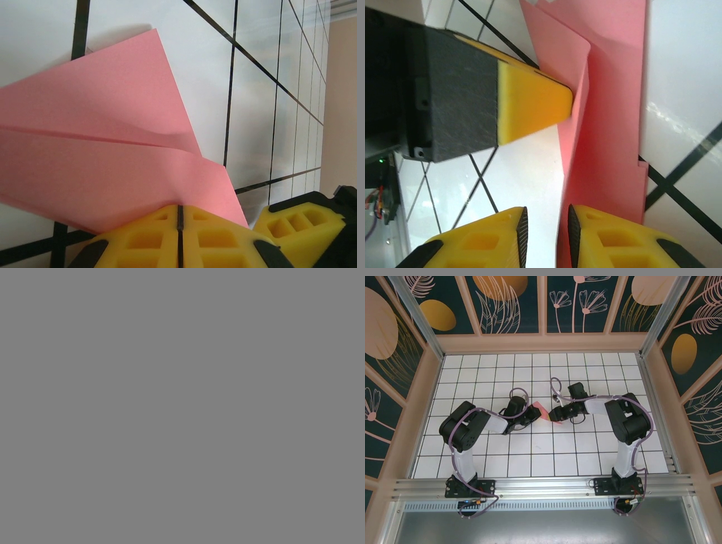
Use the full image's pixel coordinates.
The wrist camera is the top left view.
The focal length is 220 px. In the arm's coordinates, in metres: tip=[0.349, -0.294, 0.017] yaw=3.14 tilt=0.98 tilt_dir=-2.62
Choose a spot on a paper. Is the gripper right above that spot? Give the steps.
Paper: at (112, 140)
Where the gripper would land: (166, 211)
Offset right in the image ≈ -0.028 m
Offset up in the image ≈ 0.033 m
Image right, in the arm's axes = (cos(yaw), sin(yaw)) = (cos(3.14), sin(3.14)) = (-1.000, 0.002)
Image up, in the arm's axes = (-sin(yaw), cos(yaw)) = (-0.002, -1.000)
Move = offset right × image right + offset up × image up = -0.028 × (-1.000, 0.002) + 0.033 × (-0.002, -1.000) = (0.028, -0.033) m
New position = tip + move = (0.349, -0.294) + (0.028, -0.033) = (0.377, -0.327) m
Length of the move = √(0.028² + (-0.033)²) = 0.043 m
Lined up (within 0.02 m)? 0.043 ≥ 0.02, so no
